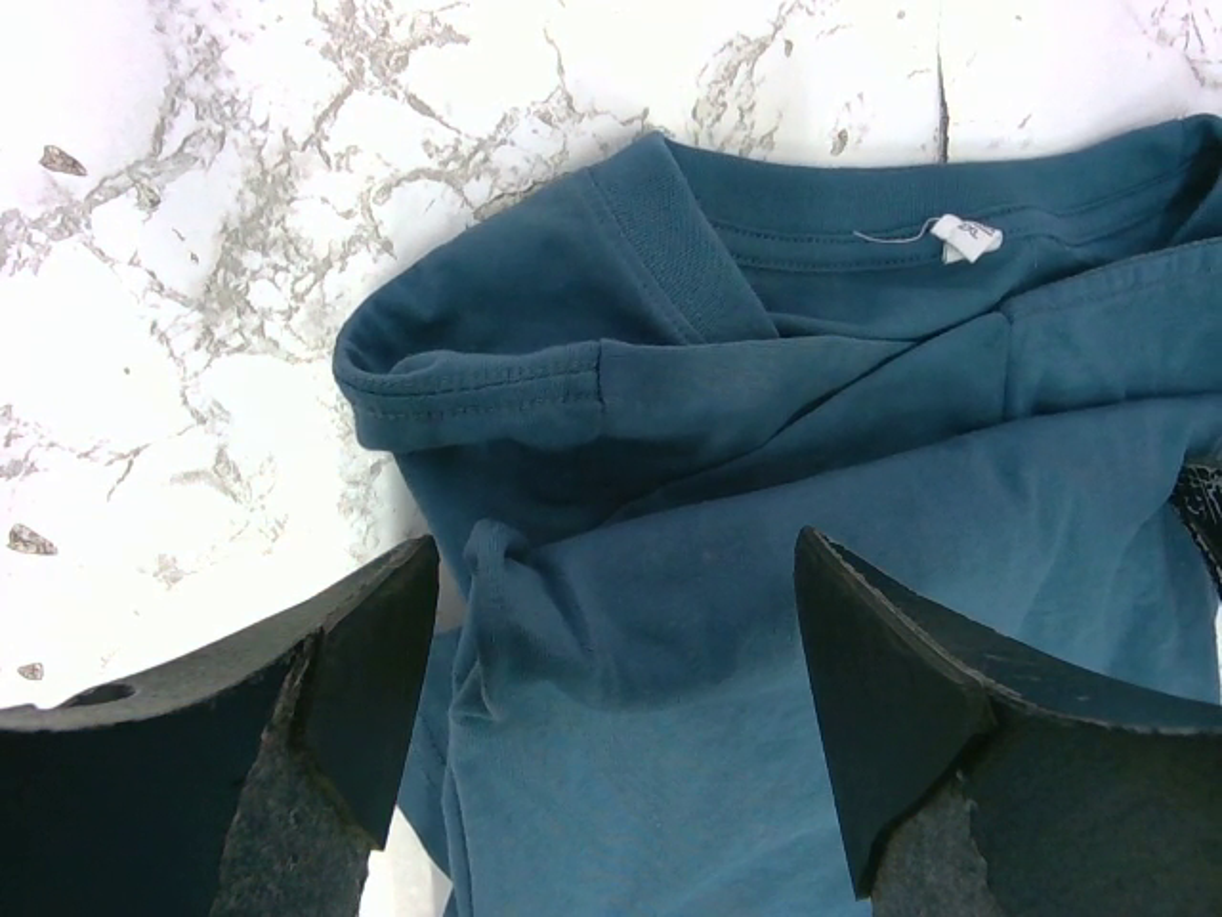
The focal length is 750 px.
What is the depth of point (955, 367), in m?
0.197
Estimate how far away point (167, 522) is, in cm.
18.6
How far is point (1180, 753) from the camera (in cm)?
4.7
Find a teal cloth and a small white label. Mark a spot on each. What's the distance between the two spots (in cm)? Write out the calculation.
Teal cloth: at (663, 367), depth ≈ 17.0 cm
Small white label: at (969, 239), depth ≈ 19.7 cm
Gap in the image plane ≈ 9.1 cm
Depth gap = 19.7 − 17.0 = 2.7 cm
Straight-line distance = √(gap in the image plane² + depth gap²) = √(9.1² + 2.7²) = 9.5 cm
